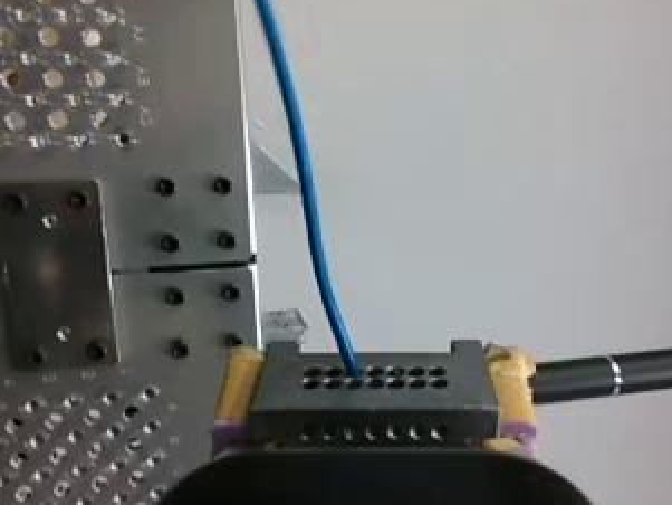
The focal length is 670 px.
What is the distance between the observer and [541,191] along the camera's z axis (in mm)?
1110

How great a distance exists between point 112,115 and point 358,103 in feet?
2.271

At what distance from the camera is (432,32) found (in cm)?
102.1

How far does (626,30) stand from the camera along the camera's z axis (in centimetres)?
109.9

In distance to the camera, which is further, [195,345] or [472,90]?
[472,90]

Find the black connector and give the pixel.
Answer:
(373, 410)

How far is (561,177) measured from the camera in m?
1.115

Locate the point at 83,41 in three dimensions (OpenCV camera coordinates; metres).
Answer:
(-0.126, -0.106, 0.349)

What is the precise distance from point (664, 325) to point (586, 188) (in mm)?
316

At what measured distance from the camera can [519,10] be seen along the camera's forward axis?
3.439 ft

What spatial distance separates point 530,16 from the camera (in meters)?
1.055

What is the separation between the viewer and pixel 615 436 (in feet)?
4.008

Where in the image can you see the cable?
(311, 211)

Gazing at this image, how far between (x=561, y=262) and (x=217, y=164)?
0.898m

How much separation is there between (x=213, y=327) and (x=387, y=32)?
0.735m

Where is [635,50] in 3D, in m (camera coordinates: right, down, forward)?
(0.496, -0.335, 1.108)

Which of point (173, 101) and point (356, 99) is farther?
point (356, 99)

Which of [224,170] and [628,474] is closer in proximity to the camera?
[224,170]

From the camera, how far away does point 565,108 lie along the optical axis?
1095mm
